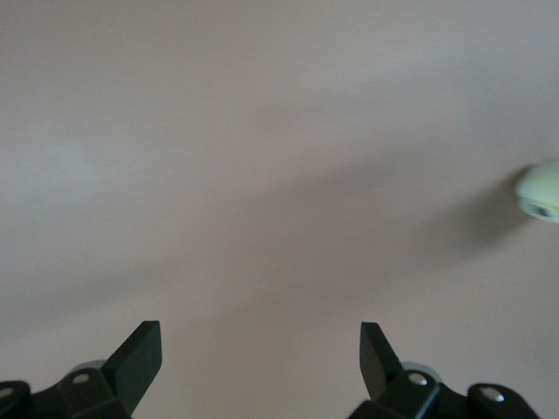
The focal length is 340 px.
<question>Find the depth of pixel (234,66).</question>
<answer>approximately 34.7 centimetres</answer>
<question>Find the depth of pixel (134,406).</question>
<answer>approximately 13.1 centimetres</answer>
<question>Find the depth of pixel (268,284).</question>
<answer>approximately 40.4 centimetres</answer>
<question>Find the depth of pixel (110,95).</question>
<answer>approximately 33.3 centimetres</answer>
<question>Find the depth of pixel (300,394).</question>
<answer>approximately 44.5 centimetres</answer>
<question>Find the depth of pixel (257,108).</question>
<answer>approximately 35.9 centimetres</answer>
